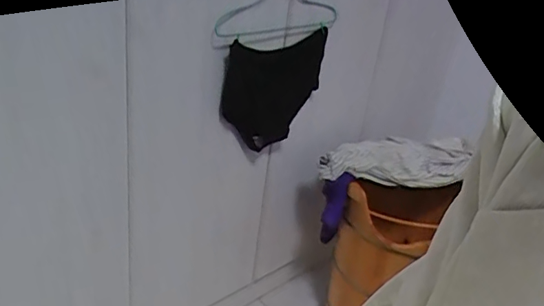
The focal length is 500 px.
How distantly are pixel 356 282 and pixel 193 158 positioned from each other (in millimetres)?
610

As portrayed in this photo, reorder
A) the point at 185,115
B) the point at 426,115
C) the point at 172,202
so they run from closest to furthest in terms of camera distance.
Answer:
the point at 185,115 < the point at 172,202 < the point at 426,115

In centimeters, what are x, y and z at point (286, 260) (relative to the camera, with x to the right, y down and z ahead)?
(4.5, 33.0, 154.3)

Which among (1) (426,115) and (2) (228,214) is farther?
(1) (426,115)

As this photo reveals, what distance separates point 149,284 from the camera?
3.977ft

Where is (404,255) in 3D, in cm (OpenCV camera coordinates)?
(29.9, 23.1, 113.8)

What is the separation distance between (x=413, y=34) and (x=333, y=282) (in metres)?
0.719

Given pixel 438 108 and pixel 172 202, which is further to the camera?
pixel 438 108

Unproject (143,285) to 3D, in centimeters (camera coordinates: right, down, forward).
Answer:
(-30.6, 31.6, 120.1)

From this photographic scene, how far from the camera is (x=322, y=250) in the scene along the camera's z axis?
164.1 centimetres

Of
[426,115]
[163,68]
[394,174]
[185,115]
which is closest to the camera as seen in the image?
[163,68]

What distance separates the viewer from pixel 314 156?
133.0 centimetres

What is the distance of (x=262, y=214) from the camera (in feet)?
4.347

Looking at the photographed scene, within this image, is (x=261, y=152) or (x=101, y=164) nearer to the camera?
(x=101, y=164)

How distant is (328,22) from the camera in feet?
3.552

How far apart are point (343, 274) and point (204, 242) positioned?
0.399m

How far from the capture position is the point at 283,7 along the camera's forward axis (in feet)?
3.111

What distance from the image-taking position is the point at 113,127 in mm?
817

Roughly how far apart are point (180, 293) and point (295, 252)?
395mm

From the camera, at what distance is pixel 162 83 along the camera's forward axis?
84.1 centimetres

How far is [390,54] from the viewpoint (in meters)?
1.327

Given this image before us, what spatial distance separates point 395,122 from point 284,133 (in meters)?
0.477

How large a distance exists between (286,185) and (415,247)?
36.0cm
